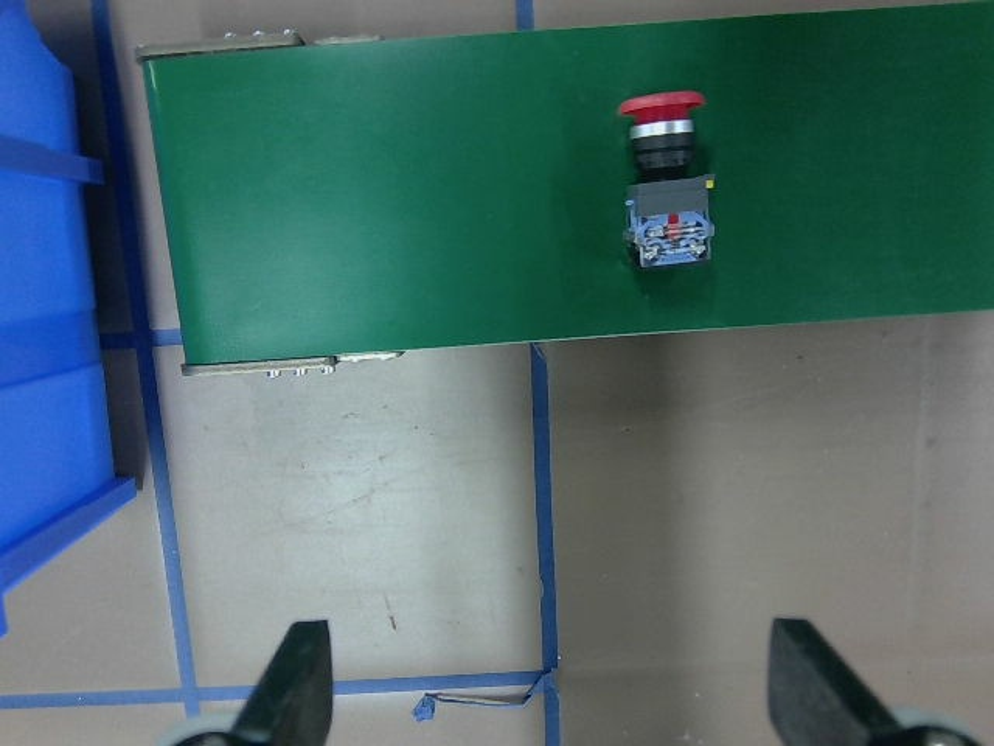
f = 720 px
Is 500 mm more than the distance from the fingertips to the blue bin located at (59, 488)? Reply YES or NO.
=> YES.
